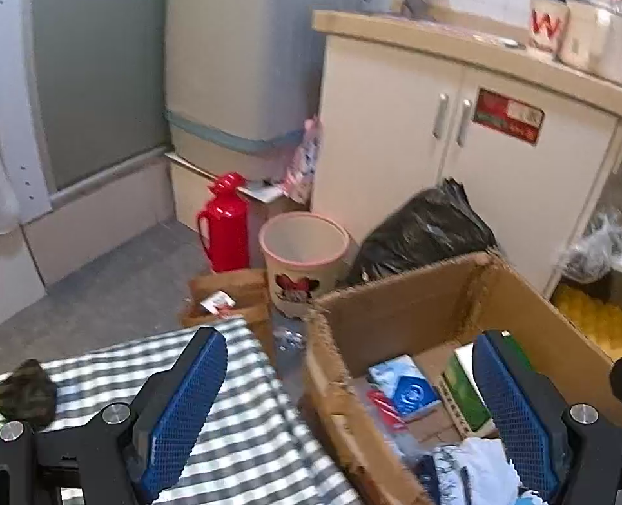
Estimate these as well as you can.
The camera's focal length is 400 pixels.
Between the surface at column 176, row 272 and the surface at column 200, row 405, what's closest to the camera?

The surface at column 200, row 405

camera to the surface at column 75, row 239 distance pls
Answer in centimeters.

About 115.9 cm

Depth difference? the surface at column 188, row 123 vs. the surface at column 329, row 120. Answer in centimeters.

About 16.8 cm

